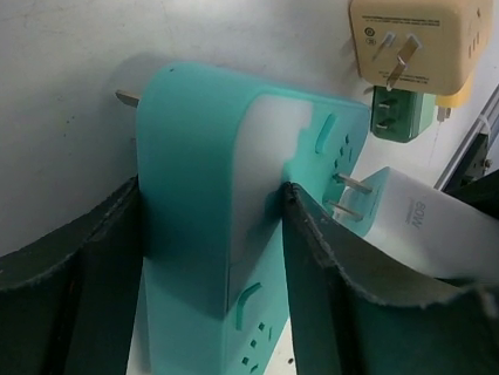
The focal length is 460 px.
Left or right: which way does the teal power strip at (225, 134) travel to reach the green plug at (402, 113) in this shot?
right
Is the gripper's fingertip position past the green plug at (402, 113) after moving 0.2 m forward?
Yes.
Would carrying the green plug at (402, 113) to the teal power strip at (225, 134) move it farther from the camera or closer to the camera?
closer
